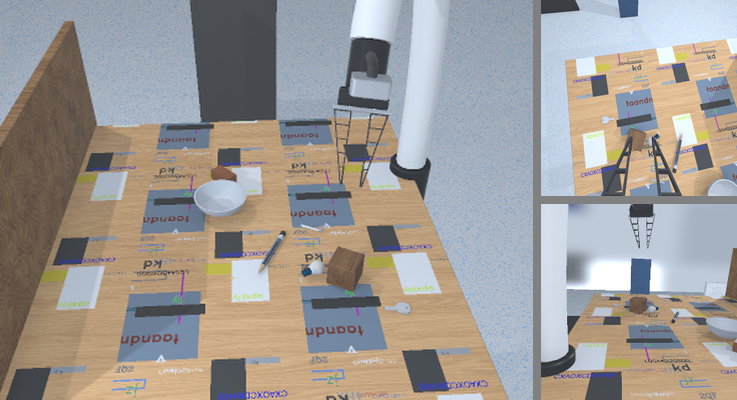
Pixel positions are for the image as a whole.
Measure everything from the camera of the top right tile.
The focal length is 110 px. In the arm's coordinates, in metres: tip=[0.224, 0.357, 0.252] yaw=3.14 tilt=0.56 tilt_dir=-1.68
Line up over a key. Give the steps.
Key: at (606, 119)
Where the gripper would land: (637, 127)
Gap right in the picture ~ -0.103 m
Gap up in the picture ~ 0.026 m
Picture right, in the arm's axes = (cos(yaw), sin(yaw)) = (cos(3.14), sin(3.14)) = (-1.000, 0.002)
Picture up, in the arm's axes = (-sin(yaw), cos(yaw)) = (-0.002, -1.000)
Move = gap right * picture right + gap up * picture up = -0.103 * (-1.000, 0.002) + 0.026 * (-0.002, -1.000) = (0.103, -0.026) m
Target = tip + move = (0.224, 0.357) + (0.103, -0.026) = (0.327, 0.331) m
Length of the move = sqrt(0.103**2 + (-0.026)**2) = 0.106 m
Lined up already (within 0.02 m)? 0.106 >= 0.02, so no
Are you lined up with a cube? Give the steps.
Cube: at (637, 139)
Where the gripper would land: (637, 127)
Gap right in the picture ~ -0.003 m
Gap up in the picture ~ -0.029 m
Picture right, in the arm's axes = (cos(yaw), sin(yaw)) = (cos(3.14), sin(3.14)) = (-1.000, 0.002)
Picture up, in the arm's axes = (-sin(yaw), cos(yaw)) = (-0.002, -1.000)
Move = gap right * picture right + gap up * picture up = -0.003 * (-1.000, 0.002) + (-0.029) * (-0.002, -1.000) = (0.003, 0.029) m
Target = tip + move = (0.224, 0.357) + (0.003, 0.029) = (0.227, 0.386) m
Length of the move = sqrt(0.003**2 + 0.029**2) = 0.029 m
Lined up (within 0.02 m)? 0.029 >= 0.02, so no
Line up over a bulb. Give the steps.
Bulb: at (650, 139)
Where the gripper would land: (637, 127)
Gap right in the picture ~ 0.038 m
Gap up in the picture ~ -0.035 m
Picture right, in the arm's axes = (cos(yaw), sin(yaw)) = (cos(3.14), sin(3.14)) = (-1.000, 0.002)
Picture up, in the arm's axes = (-sin(yaw), cos(yaw)) = (-0.002, -1.000)
Move = gap right * picture right + gap up * picture up = 0.038 * (-1.000, 0.002) + (-0.035) * (-0.002, -1.000) = (-0.038, 0.035) m
Target = tip + move = (0.224, 0.357) + (-0.038, 0.035) = (0.186, 0.392) m
Length of the move = sqrt((-0.038)**2 + 0.035**2) = 0.052 m
Lined up already (within 0.02 m)? 0.052 >= 0.02, so no
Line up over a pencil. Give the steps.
Pencil: at (677, 154)
Where the gripper would land: (637, 127)
Gap right in the picture ~ 0.128 m
Gap up in the picture ~ -0.083 m
Picture right, in the arm's axes = (cos(yaw), sin(yaw)) = (cos(3.14), sin(3.14)) = (-1.000, 0.002)
Picture up, in the arm's axes = (-sin(yaw), cos(yaw)) = (-0.002, -1.000)
Move = gap right * picture right + gap up * picture up = 0.128 * (-1.000, 0.002) + (-0.083) * (-0.002, -1.000) = (-0.128, 0.083) m
Target = tip + move = (0.224, 0.357) + (-0.128, 0.083) = (0.096, 0.440) m
Length of the move = sqrt((-0.128)**2 + 0.083**2) = 0.153 m
Lined up already (within 0.02 m)? 0.153 >= 0.02, so no
